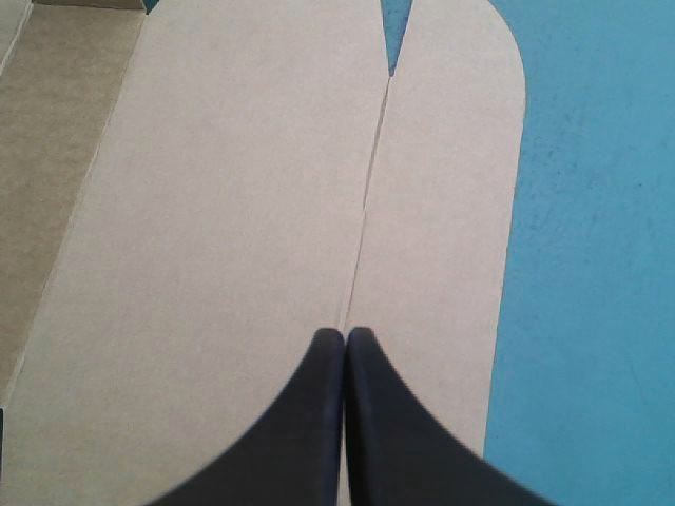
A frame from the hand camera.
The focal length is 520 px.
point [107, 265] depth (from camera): 33.8 centimeters
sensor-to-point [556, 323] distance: 34.4 centimeters
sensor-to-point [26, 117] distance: 36.9 centimeters
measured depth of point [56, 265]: 33.9 centimeters
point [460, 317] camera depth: 33.7 centimeters
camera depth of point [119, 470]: 30.0 centimeters
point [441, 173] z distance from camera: 36.4 centimeters
